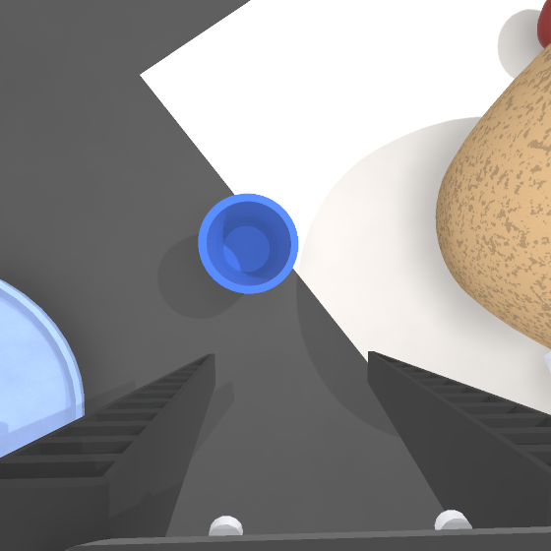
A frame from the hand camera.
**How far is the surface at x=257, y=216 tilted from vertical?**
12 degrees

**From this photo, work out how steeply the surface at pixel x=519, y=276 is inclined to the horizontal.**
80 degrees

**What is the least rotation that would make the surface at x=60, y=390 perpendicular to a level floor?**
87 degrees

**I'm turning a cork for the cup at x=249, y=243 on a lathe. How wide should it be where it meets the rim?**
5.4 cm

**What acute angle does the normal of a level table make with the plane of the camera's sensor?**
81 degrees

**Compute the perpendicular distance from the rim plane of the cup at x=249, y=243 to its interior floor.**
4.3 cm

